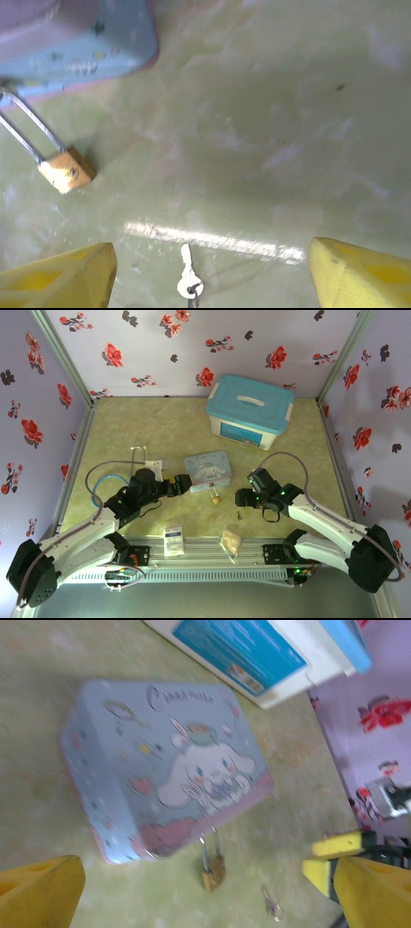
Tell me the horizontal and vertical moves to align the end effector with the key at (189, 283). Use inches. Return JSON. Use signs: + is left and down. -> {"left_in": 0.5, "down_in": 2.7}
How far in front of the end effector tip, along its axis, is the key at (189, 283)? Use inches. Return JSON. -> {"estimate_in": 1.6}
